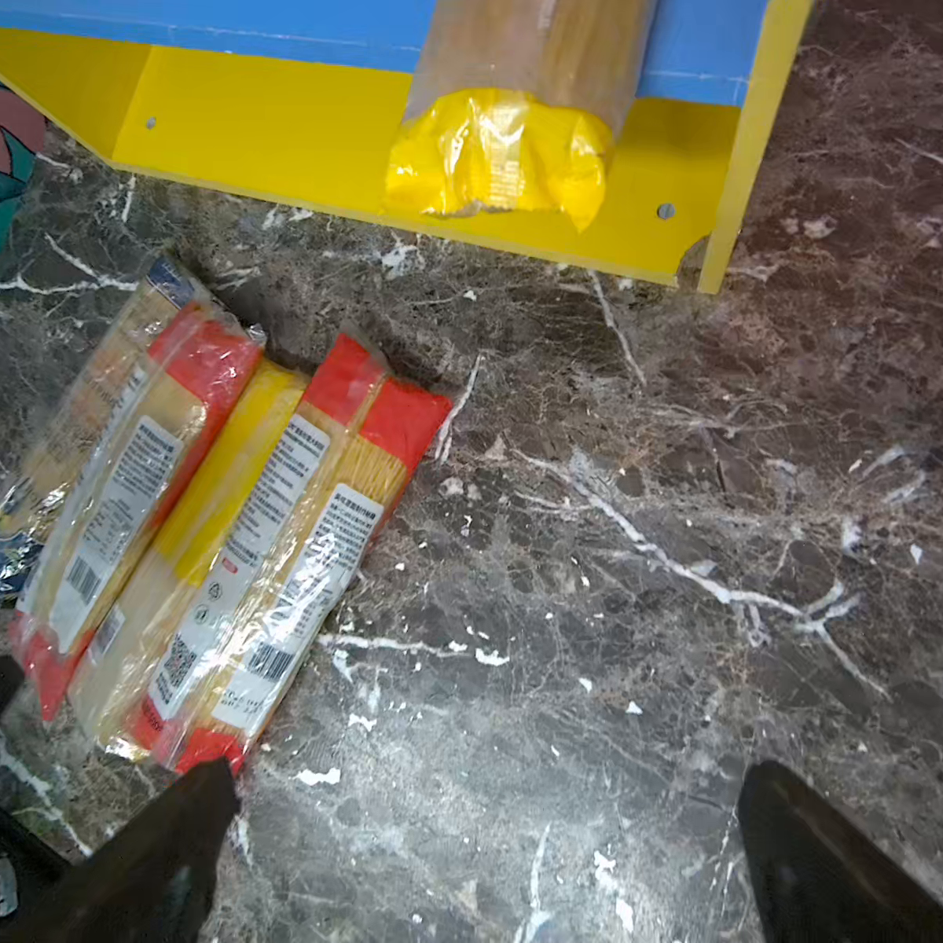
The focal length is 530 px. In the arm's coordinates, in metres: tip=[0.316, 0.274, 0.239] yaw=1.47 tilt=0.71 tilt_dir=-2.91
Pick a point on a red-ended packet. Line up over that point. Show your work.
Red-ended packet: at (183, 390)
Where the gripper would land: (588, 659)
Offset right in the image ≈ -0.253 m
Offset up in the image ≈ 0.154 m
Image right, in the arm's axes = (cos(yaw), sin(yaw)) = (cos(1.47), sin(1.47)) = (0.101, 0.995)
Image up, in the arm's axes = (-sin(yaw), cos(yaw)) = (-0.995, 0.101)
Move = offset right · image right + offset up · image up = -0.253 · (0.101, 0.995) + 0.154 · (-0.995, 0.101) = (-0.179, -0.236) m
Goal = tip + move = (0.316, 0.274) + (-0.179, -0.236) = (0.137, 0.038) m
Distance to move = √((-0.179)² + (-0.236)²) = 0.296 m
Lined up before the move (within 0.02 m)? 0.296 ≥ 0.02, so no
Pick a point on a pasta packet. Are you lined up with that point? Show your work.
Pasta packet: at (31, 496)
Where the gripper would land: (588, 659)
Offset right in the image ≈ -0.400 m
Offset up in the image ≈ 0.098 m
Image right, in the arm's axes = (cos(yaw), sin(yaw)) = (cos(1.47), sin(1.47)) = (0.101, 0.995)
Image up, in the arm's axes = (-sin(yaw), cos(yaw)) = (-0.995, 0.101)
Move = offset right · image right + offset up · image up = -0.400 · (0.101, 0.995) + 0.098 · (-0.995, 0.101) = (-0.138, -0.388) m
Goal = tip + move = (0.316, 0.274) + (-0.138, -0.388) = (0.178, -0.114) m
Distance to move = √((-0.138)² + (-0.388)²) = 0.412 m
Lined up (within 0.02 m)? 0.412 ≥ 0.02, so no
